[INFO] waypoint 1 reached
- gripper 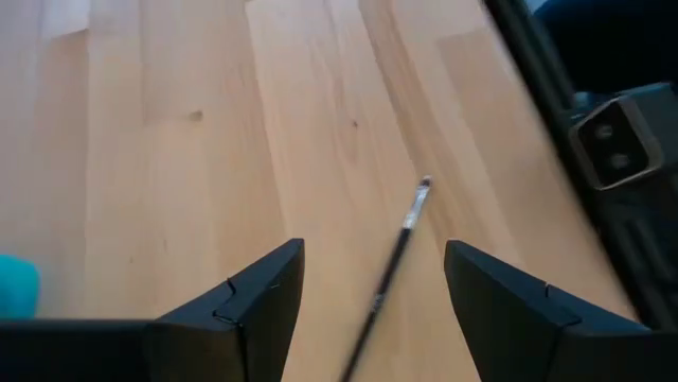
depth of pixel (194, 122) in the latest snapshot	262 mm
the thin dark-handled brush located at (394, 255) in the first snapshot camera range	214 mm
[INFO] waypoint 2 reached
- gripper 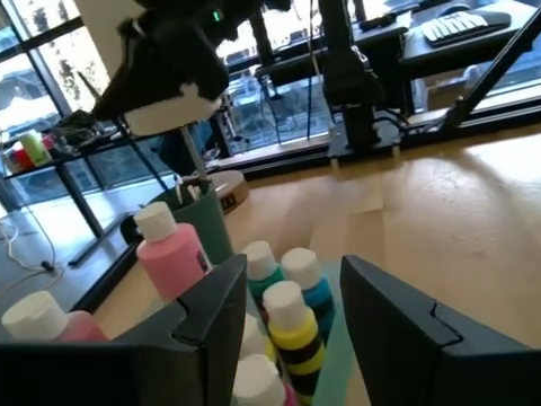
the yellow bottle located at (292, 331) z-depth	245 mm
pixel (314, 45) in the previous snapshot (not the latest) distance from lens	273 mm
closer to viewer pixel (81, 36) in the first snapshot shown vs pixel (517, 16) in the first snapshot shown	Pixel (517, 16) in the first snapshot shown
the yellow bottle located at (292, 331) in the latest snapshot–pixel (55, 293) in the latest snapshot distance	2679 mm
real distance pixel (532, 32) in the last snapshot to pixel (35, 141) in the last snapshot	2555 mm
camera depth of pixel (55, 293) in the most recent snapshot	2415 mm
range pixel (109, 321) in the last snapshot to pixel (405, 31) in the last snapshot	970 mm
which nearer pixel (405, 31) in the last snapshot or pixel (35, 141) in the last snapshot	Pixel (405, 31) in the last snapshot
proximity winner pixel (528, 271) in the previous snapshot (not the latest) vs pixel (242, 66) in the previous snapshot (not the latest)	Pixel (528, 271) in the previous snapshot (not the latest)
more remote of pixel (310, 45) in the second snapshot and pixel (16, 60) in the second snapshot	Pixel (16, 60) in the second snapshot
